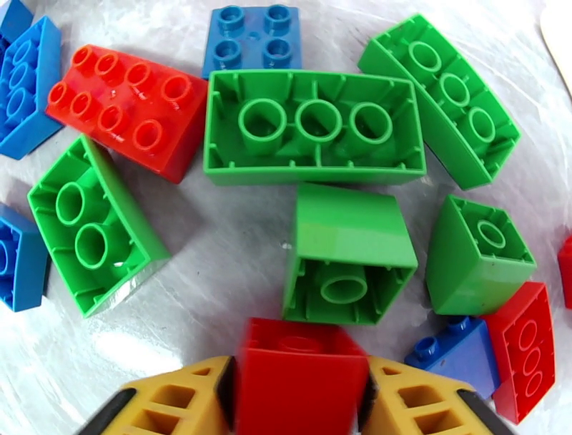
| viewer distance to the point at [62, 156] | 0.072 meters |
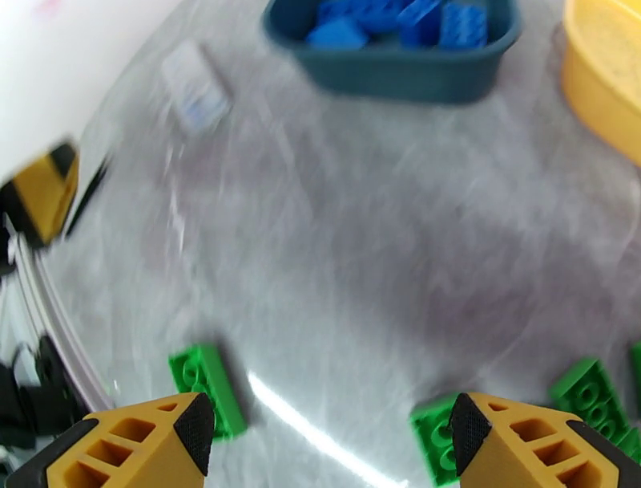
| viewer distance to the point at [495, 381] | 0.161 meters |
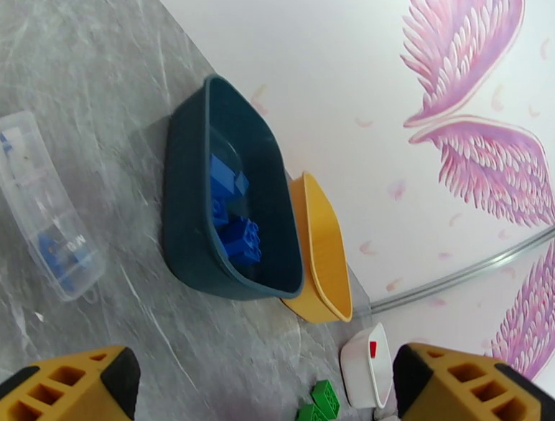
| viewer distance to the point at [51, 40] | 0.176 meters |
